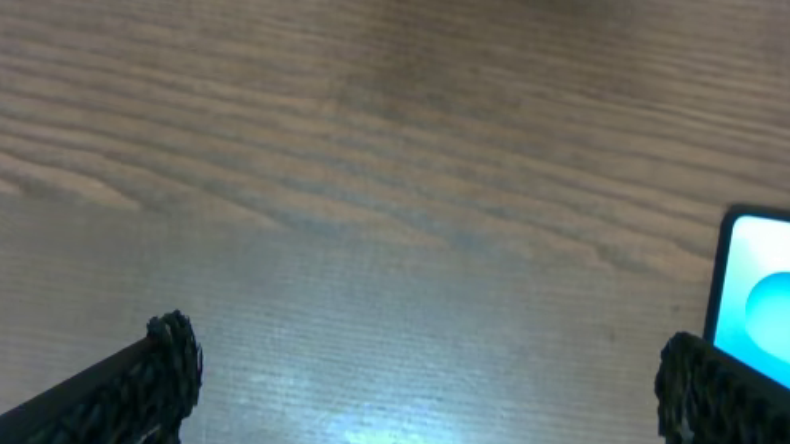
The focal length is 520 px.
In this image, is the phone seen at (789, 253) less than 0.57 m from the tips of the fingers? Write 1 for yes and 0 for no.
1
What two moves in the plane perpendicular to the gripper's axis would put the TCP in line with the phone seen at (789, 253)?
0.192 m to the right / 0.083 m down
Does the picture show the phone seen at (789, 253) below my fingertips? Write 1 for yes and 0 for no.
0
